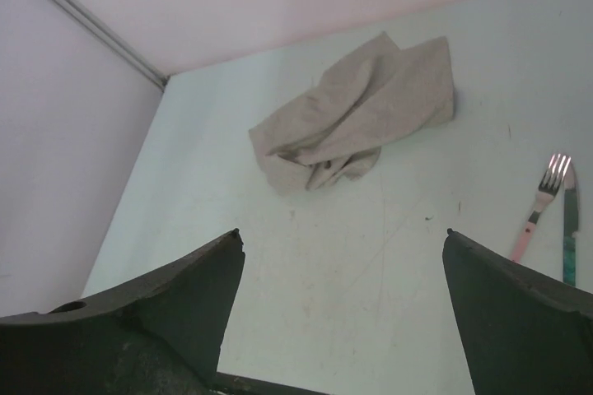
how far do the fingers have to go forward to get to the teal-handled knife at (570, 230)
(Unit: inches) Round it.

6 in

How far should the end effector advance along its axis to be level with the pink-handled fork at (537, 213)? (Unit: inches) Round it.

8 in

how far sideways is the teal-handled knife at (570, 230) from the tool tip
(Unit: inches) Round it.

right by 11 in

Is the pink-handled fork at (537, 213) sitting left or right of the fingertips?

right

